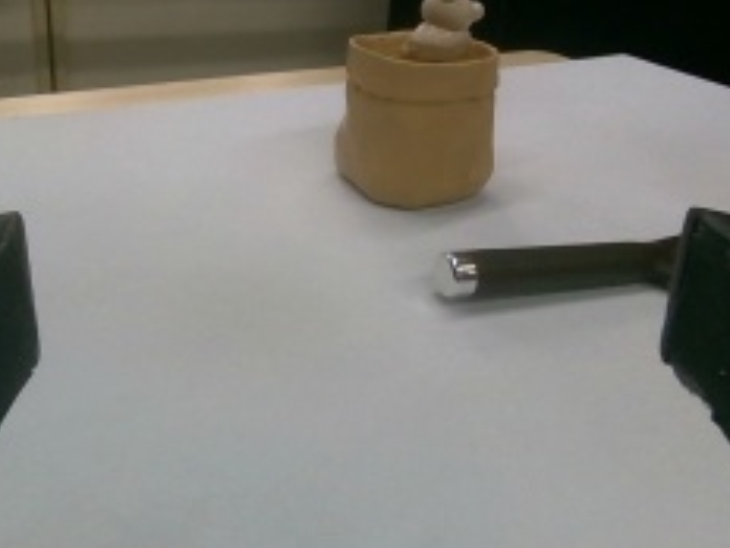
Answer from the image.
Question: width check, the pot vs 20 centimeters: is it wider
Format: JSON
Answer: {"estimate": false}

